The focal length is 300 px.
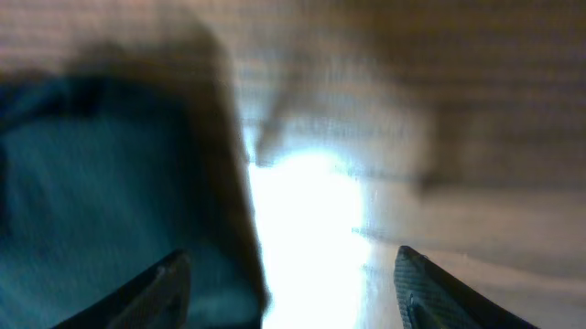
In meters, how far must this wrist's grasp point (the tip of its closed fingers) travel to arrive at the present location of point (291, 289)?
0.058

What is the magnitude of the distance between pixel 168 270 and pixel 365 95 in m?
0.081

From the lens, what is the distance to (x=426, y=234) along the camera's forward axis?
0.384 feet

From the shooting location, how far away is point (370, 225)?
12.1 centimetres

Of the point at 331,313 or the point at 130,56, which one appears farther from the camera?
the point at 331,313

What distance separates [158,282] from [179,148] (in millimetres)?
58

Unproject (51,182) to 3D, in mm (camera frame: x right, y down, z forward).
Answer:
(-101, 8, 125)

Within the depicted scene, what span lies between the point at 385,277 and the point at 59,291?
0.152 metres

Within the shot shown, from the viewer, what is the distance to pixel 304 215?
0.126 meters

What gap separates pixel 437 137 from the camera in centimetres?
10.1

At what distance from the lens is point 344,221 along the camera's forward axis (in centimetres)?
12.3

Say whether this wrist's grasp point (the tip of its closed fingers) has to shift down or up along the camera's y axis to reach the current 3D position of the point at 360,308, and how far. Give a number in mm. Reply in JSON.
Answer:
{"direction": "down", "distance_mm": 35}

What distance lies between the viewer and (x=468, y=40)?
0.087 m

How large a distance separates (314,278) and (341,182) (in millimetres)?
53

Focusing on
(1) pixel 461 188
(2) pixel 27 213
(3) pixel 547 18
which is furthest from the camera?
(2) pixel 27 213

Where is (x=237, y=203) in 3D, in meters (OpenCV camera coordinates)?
(-0.023, 0.018, 0.131)

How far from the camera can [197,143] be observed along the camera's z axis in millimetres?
123

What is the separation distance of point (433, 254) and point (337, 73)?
8.2 centimetres

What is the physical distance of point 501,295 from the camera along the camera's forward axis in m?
0.121

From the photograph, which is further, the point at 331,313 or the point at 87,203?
the point at 331,313

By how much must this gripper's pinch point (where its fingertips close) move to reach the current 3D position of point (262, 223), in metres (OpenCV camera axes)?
(-0.012, -0.008, 0.038)

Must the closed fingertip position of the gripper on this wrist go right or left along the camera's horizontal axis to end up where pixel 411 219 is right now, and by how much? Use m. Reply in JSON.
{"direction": "right", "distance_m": 0.048}

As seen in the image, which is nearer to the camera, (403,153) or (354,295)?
(403,153)

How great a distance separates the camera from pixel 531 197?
0.335ft

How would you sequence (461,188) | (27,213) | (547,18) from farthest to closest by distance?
(27,213)
(461,188)
(547,18)

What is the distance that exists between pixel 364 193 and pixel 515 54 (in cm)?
6.4

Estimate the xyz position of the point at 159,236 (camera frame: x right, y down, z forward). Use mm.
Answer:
(-56, 31, 127)
